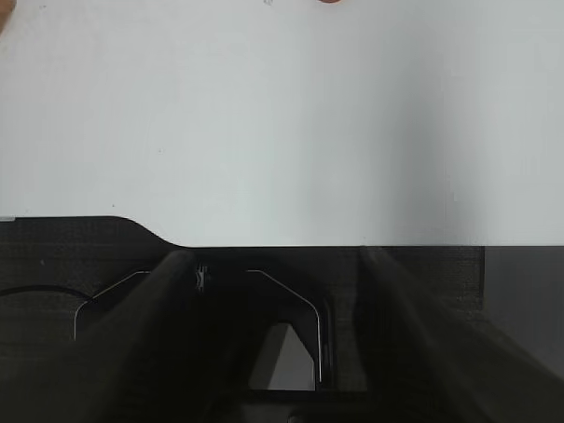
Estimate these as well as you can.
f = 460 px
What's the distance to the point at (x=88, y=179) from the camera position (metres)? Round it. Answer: approx. 0.35 m
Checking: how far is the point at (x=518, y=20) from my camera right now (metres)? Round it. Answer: approx. 0.31 m
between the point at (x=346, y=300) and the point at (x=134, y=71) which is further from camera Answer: the point at (x=346, y=300)
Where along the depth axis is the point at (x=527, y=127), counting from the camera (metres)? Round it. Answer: approx. 0.31 m
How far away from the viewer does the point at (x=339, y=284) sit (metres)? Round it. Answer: approx. 1.13 m
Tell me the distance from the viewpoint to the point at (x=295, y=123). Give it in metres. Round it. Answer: approx. 0.33 m
